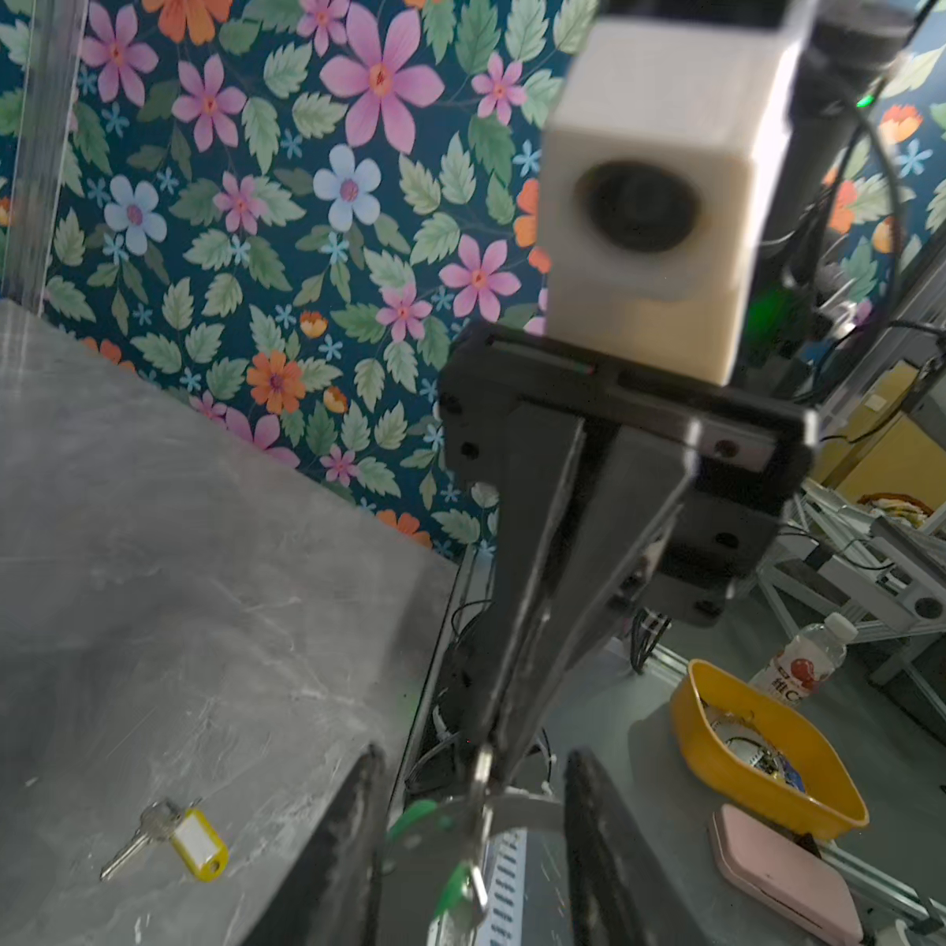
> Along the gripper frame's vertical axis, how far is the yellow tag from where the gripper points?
28 cm down
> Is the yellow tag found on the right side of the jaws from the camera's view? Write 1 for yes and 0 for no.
0
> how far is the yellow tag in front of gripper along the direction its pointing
16 cm
